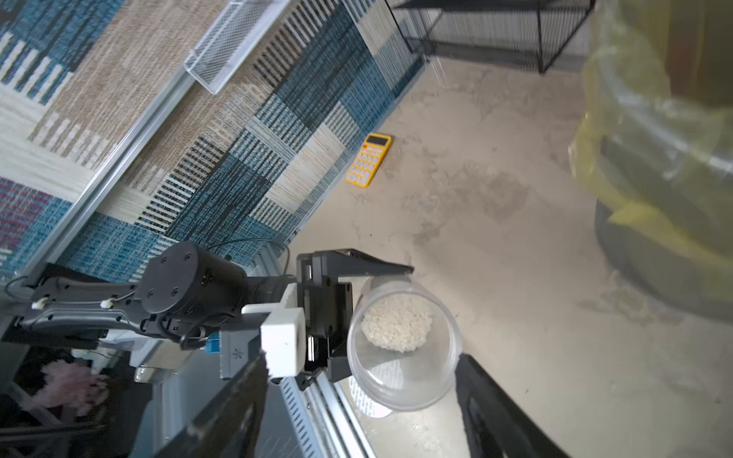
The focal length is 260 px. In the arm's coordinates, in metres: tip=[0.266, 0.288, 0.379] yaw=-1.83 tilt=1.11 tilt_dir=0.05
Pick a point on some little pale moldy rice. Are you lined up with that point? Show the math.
Little pale moldy rice: pixel (408, 329)
Going straight down, the gripper lands at: (426, 382)
Gap right in the image ~ -0.007 m
Gap up in the image ~ 0.026 m
Image right, in the arm's axes = (cos(yaw), sin(yaw)) = (cos(-1.83), sin(-1.83)) = (-0.256, -0.967)
Image up, in the arm's axes = (-sin(yaw), cos(yaw)) = (0.967, -0.256)
Move = gap right * image right + gap up * image up = -0.007 * (-0.256, -0.967) + 0.026 * (0.967, -0.256) = (0.027, 0.000) m
New position = tip + move = (0.266, 0.288) + (0.027, 0.000) = (0.293, 0.288) m
Distance to move = sqrt(0.027**2 + 0.000**2) = 0.027 m
Lined up (within 0.02 m)? 0.027 >= 0.02, so no
